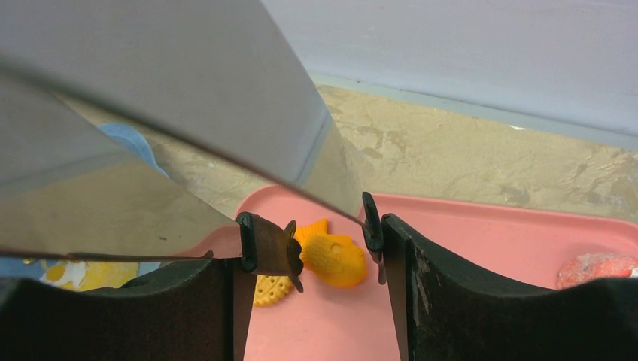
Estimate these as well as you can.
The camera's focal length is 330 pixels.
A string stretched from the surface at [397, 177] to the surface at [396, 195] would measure 2.2 centimetres.
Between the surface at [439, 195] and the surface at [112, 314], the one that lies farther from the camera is the surface at [439, 195].
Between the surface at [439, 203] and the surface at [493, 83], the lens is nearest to the surface at [439, 203].
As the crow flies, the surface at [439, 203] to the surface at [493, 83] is 13.9 centimetres.
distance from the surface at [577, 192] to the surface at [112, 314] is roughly 29.9 centimetres
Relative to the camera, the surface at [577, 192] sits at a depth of 24.6 centimetres.
